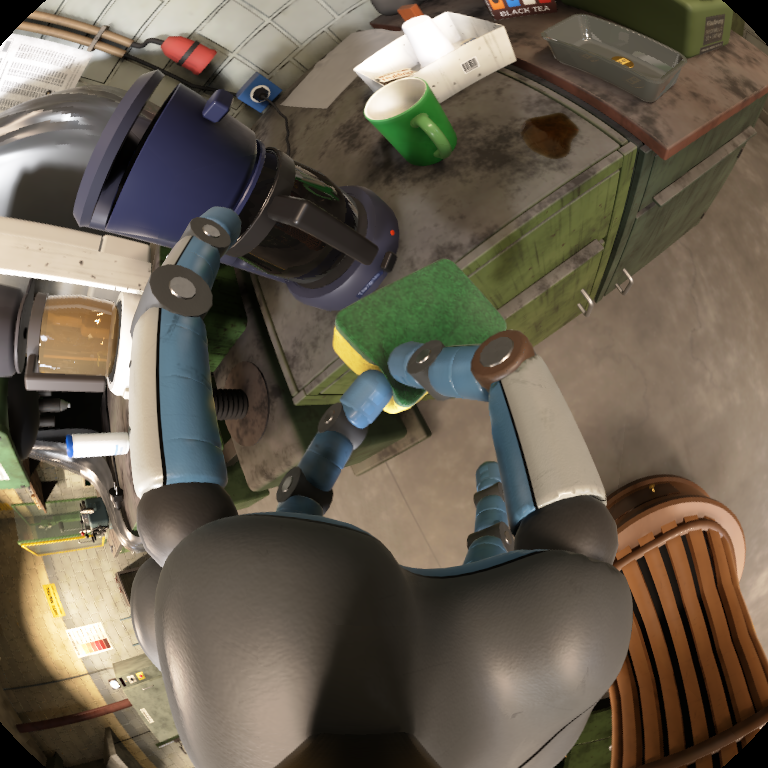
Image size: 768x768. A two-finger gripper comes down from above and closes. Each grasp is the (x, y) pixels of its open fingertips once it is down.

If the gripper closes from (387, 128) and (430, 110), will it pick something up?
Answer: No

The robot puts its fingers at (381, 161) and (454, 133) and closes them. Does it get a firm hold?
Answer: No

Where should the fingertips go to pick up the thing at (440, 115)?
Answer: [[374, 133], [445, 106]]

